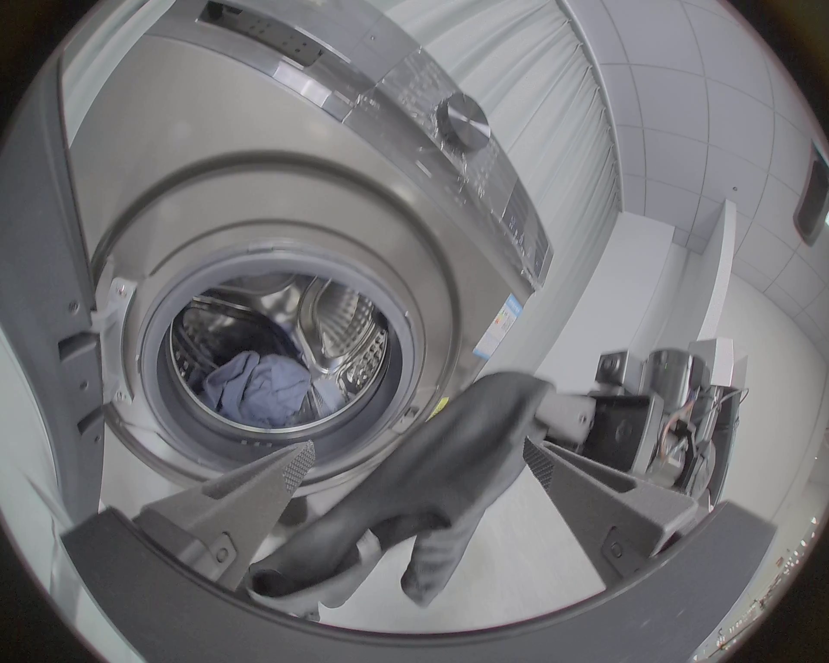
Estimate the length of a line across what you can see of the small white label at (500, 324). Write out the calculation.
True size: about 11.4 cm
Opposite edges: (480, 356), (517, 301)
Size in the image = sqrt((517 - 480)^2 + (356 - 301)^2) = 66 px
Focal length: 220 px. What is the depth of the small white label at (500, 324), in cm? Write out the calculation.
Distance from the camera = focal length * true size / size in the image = 220 * 11.4 / 66 = 38.0 cm
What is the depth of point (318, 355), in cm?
55.2
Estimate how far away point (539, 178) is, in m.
1.01
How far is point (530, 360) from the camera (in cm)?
207.3
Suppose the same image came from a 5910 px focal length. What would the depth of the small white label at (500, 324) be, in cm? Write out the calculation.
Distance from the camera = focal length * true size / size in the image = 5910 * 11.4 / 66 = 1020.8 cm
